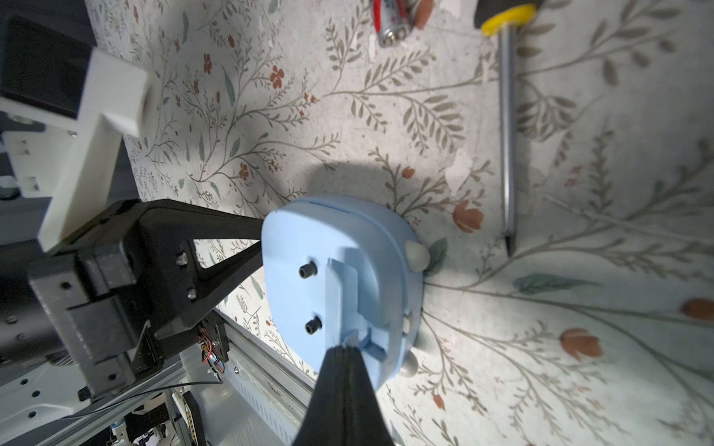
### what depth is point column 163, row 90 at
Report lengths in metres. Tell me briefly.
0.31 m or so.

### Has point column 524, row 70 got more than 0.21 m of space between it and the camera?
No.

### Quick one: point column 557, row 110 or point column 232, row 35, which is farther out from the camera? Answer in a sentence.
Point column 232, row 35 sits farther back.

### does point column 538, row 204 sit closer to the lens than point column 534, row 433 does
Yes.

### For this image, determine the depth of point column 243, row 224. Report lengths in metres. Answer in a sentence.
It's 0.17 m away.

